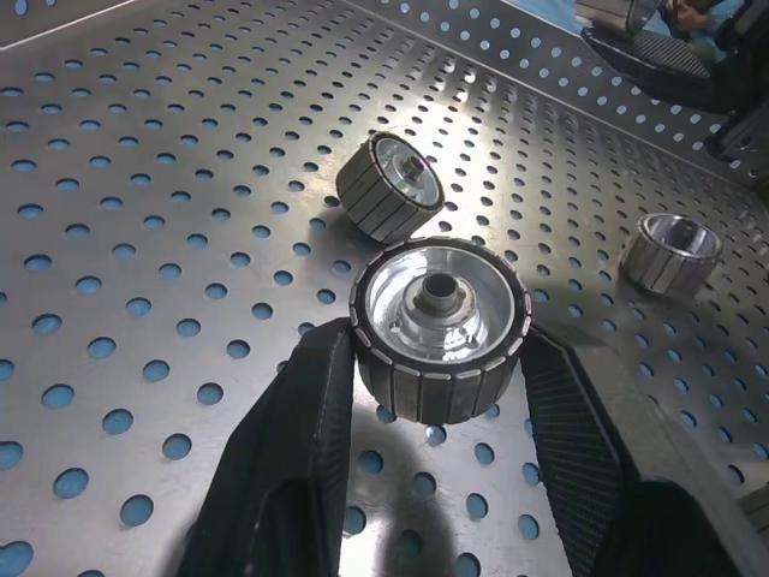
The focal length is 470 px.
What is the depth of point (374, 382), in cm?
10.5
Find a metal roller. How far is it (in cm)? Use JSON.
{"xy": [439, 307], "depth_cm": 9.4}
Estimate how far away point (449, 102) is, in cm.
27.3
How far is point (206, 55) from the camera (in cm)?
22.3
